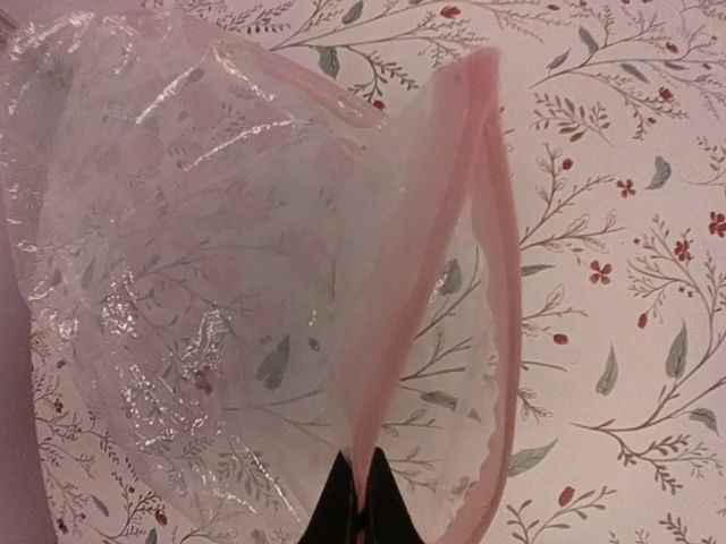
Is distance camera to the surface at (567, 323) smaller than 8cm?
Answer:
no
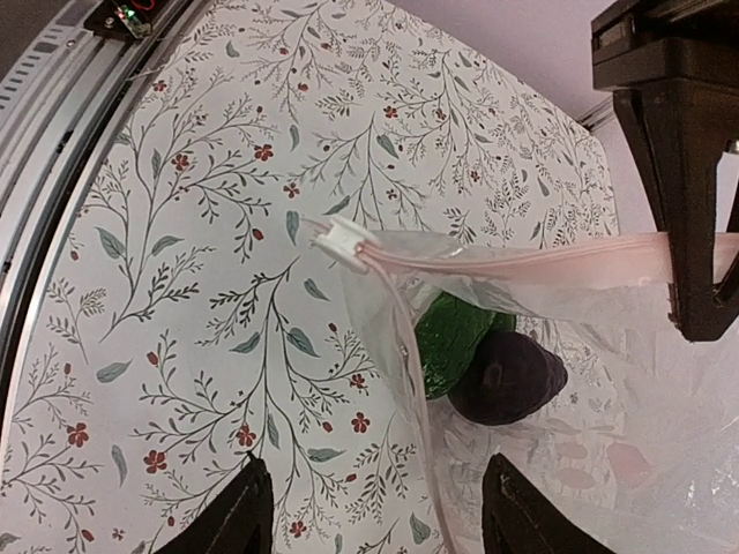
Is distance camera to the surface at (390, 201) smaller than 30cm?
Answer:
no
